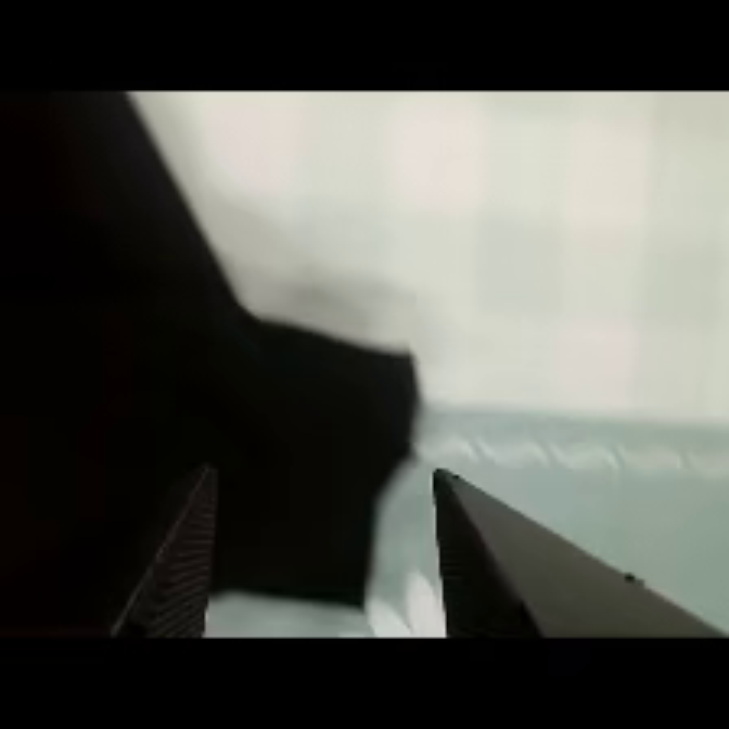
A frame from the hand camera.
distance camera to pixel (226, 528):
340 mm
pixel (668, 284) z-depth:
363 mm
pixel (447, 460) distance from viewpoint:
354 mm
